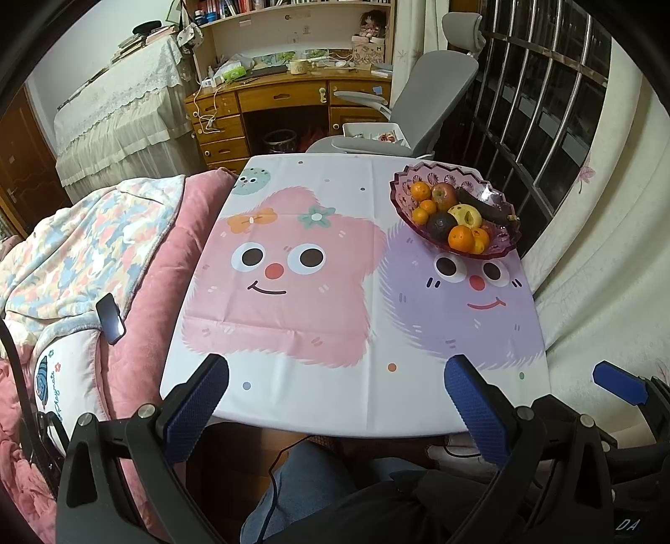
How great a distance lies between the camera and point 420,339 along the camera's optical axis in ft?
1.228

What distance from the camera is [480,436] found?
71 mm

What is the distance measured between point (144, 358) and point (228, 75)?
1510mm

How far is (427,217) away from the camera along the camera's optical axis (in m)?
0.449

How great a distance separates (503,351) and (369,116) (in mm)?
1317

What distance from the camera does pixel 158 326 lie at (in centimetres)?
55.4

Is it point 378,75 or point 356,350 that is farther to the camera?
point 378,75

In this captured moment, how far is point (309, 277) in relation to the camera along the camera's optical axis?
43.9 cm

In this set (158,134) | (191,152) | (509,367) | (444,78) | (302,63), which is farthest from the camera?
(191,152)

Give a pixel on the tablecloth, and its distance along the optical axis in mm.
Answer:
(335, 377), 350 mm

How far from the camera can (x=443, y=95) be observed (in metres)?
0.568

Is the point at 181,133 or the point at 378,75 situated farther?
the point at 181,133

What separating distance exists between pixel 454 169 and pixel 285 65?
1.460m

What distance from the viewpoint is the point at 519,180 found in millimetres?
563

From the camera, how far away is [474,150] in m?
0.815

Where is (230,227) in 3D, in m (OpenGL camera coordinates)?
(-0.219, 0.123, -0.514)

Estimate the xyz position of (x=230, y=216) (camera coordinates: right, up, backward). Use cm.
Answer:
(-22.8, 15.1, -53.0)

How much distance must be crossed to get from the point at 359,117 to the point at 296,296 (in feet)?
4.007
